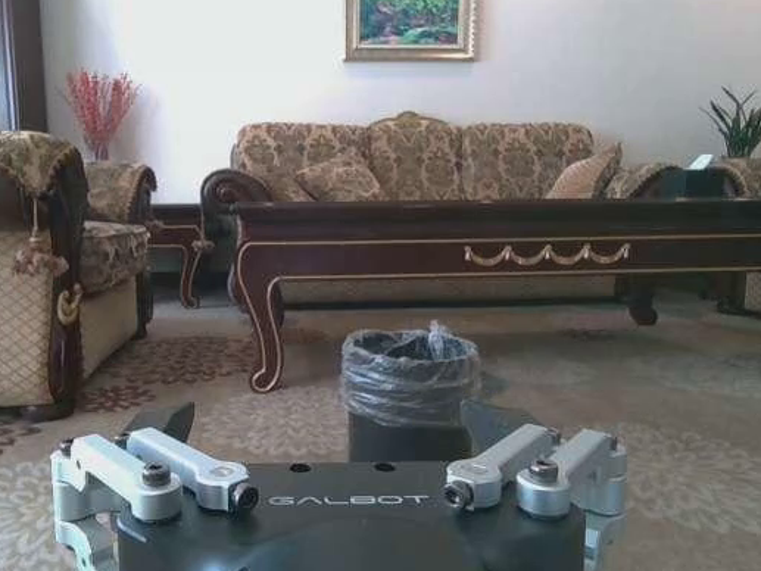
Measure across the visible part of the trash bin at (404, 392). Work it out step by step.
True span ≈ 21.5 cm
Opposite edges: (342, 394), (476, 390)
Apparent span = √((476 - 342)² + (394 - 390)²) = 134 px
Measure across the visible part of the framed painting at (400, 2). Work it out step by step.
True span ≈ 77.2 cm
Opposite edges: (346, 2), (476, 2)
Apparent span = 476 - 346 = 130 px
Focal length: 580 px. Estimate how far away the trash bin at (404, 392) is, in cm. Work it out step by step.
Distance = focal length × true span / apparent span = 580 × 21.5 / 134 = 93.1 cm
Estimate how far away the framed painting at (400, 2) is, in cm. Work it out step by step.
Distance = focal length × true span / apparent span = 580 × 77.2 / 130 = 344.4 cm
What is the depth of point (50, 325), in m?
1.33
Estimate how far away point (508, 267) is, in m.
1.50
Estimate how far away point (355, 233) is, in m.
1.52
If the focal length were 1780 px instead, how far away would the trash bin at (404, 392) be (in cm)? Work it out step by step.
Distance = focal length × true span / apparent span = 1780 × 21.5 / 134 = 285.6 cm
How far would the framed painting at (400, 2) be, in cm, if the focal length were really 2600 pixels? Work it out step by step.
Distance = focal length × true span / apparent span = 2600 × 77.2 / 130 = 1544.0 cm
